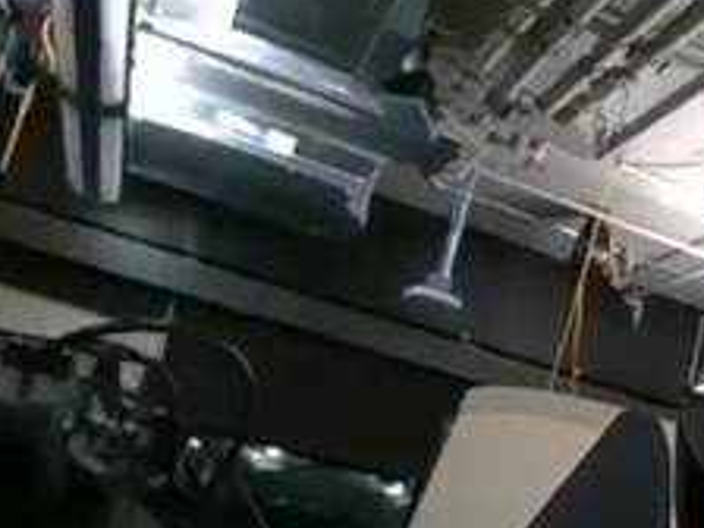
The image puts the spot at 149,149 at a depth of 14.9 feet.
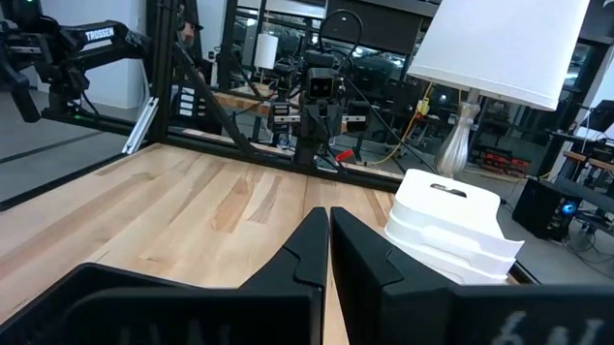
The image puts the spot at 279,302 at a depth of 0.1 feet.
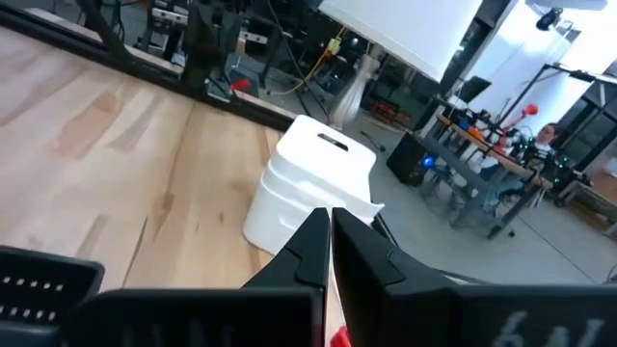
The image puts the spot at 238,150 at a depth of 2.3 feet.
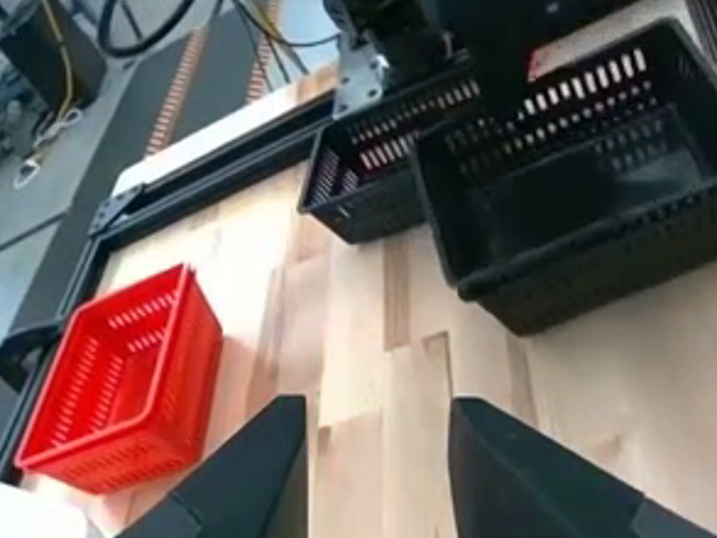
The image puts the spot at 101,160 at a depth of 12.5 feet.
